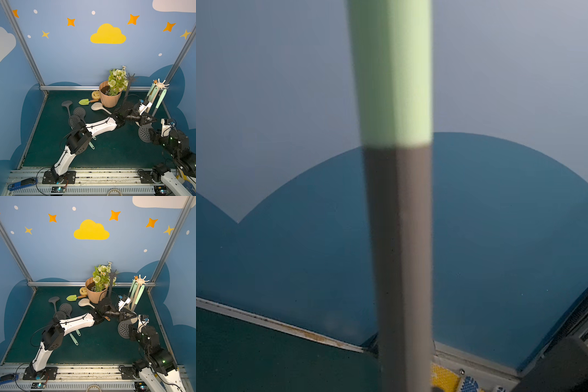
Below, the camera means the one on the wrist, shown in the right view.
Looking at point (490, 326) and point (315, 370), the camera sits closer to point (315, 370).
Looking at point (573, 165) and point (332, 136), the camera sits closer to point (332, 136).
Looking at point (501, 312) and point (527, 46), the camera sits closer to point (527, 46).
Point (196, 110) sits 14.5 in from the camera.
